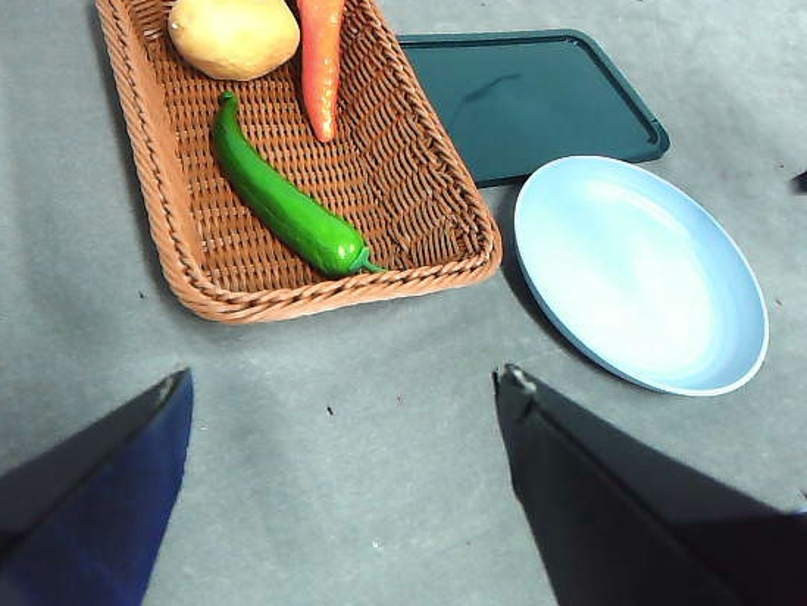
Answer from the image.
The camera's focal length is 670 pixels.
Question: Need to align with the carrot: what's my horizontal and vertical correction? Round it.
Answer: 2 centimetres left; 5 centimetres up.

Question: What move in the plane at right angles to the fingers makes the tool tip face the potato head-on? Round it.
Answer: 7 centimetres left; 6 centimetres up.

Question: If we only count the gripper's forward direction, how far is the potato from the fingertips? Round it.
Answer: 33 centimetres.

Question: Quick one: fingertip distance to the basket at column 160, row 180? Round it.
Answer: 24 centimetres.

Question: For this image, determine the depth of the carrot. Round it.
Answer: 46 centimetres.

